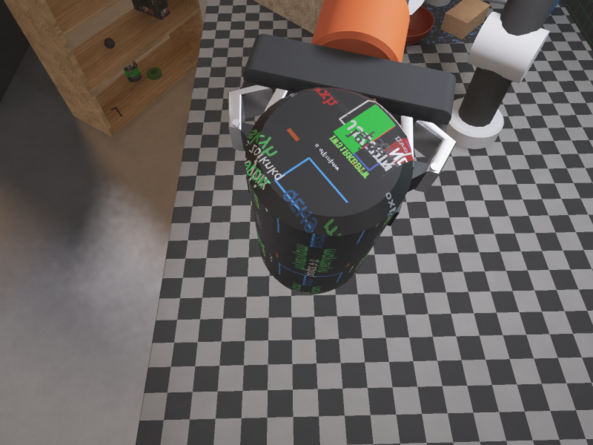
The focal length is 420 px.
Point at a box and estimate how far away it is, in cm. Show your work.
Location: (465, 18)
Edges: (455, 5), (474, 28)
Size in the image = √((474 − 455)² + (28 − 5)²) = 30 px
True size ≈ 6.1 cm
Distance from the camera = focal length × true size ÷ size in the image = 420 × 6.1 ÷ 30 = 85.4 cm
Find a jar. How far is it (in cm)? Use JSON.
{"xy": [324, 184], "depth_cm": 17.2}
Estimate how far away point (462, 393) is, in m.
0.510
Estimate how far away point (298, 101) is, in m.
0.186
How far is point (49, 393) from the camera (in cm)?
130.4
